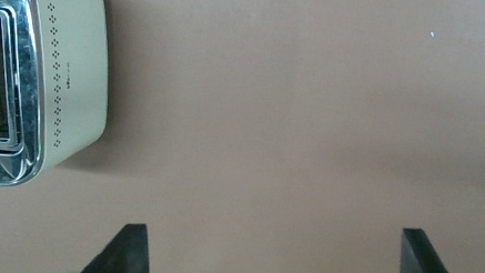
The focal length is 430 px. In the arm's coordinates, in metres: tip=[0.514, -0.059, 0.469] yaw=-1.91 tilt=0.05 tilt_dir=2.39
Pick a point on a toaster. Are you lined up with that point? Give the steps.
Toaster: pixel (26, 53)
Spot straight below the gripper: (301, 88)
Offset right in the picture ≈ -0.288 m
Offset up in the picture ≈ 0.066 m
Picture right, in the arm's axes = (cos(yaw), sin(yaw)) = (cos(-1.91), sin(-1.91)) = (-0.333, -0.943)
Picture up, in the arm's axes = (-sin(yaw), cos(yaw)) = (0.943, -0.333)
Move = offset right × picture right + offset up × picture up = -0.288 × (-0.333, -0.943) + 0.066 × (0.943, -0.333) = (0.158, 0.250) m
Goal = tip + move = (0.514, -0.059) + (0.158, 0.250) = (0.672, 0.191) m
Length of the move = √(0.158² + 0.250²) = 0.296 m
Lined up (within 0.02 m)? 0.296 ≥ 0.02, so no
